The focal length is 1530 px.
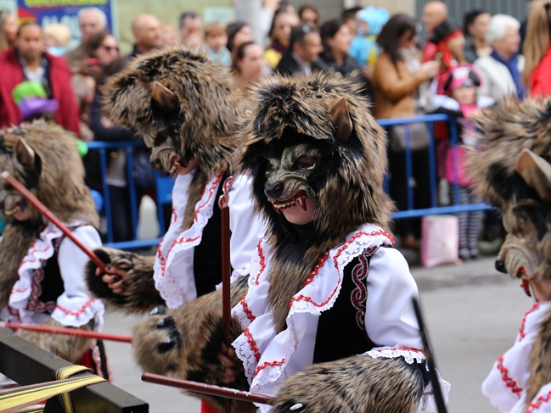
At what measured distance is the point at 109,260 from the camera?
591 centimetres

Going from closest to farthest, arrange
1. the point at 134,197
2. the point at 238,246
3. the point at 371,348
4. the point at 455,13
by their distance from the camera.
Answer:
1. the point at 371,348
2. the point at 238,246
3. the point at 134,197
4. the point at 455,13

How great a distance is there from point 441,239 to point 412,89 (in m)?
1.32

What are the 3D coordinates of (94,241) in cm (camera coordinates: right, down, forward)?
(-77, 15, 651)

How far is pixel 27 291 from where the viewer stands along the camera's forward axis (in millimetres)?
6433

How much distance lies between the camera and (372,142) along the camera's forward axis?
4.00m

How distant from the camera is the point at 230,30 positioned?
13.3 meters

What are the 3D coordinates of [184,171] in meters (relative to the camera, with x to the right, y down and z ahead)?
(-0.33, -0.12, 5.47)

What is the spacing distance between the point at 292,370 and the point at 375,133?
0.67 meters

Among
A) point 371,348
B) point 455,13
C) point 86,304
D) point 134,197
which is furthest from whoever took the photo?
point 455,13

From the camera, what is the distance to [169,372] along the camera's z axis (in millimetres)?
4835

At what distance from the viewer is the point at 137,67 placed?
5.61m

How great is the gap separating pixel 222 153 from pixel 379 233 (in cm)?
152

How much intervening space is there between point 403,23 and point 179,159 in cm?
797

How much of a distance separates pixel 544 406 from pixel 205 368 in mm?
1119

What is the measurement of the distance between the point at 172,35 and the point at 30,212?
8.83m

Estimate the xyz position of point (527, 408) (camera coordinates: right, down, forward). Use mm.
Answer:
(578, 463, 3502)

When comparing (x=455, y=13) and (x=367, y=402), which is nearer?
(x=367, y=402)

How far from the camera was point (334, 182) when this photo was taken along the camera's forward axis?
12.7 feet

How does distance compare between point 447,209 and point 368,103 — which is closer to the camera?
point 368,103

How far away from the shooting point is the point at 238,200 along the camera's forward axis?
5.14 metres

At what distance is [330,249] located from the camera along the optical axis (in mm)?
3982

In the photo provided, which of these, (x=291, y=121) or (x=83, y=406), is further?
(x=291, y=121)
